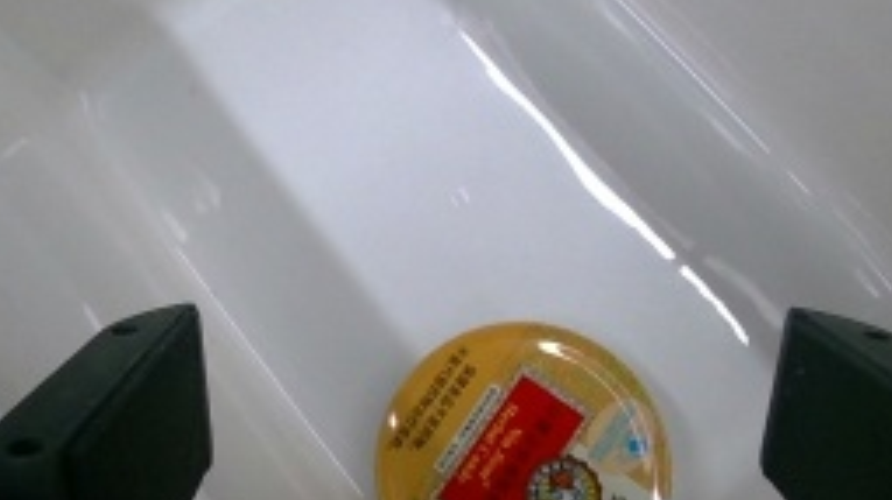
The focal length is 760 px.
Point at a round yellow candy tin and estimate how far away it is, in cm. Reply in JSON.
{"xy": [522, 452], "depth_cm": 18.5}
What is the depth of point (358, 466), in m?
0.21
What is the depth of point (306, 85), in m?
0.24
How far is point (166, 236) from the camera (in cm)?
22.7
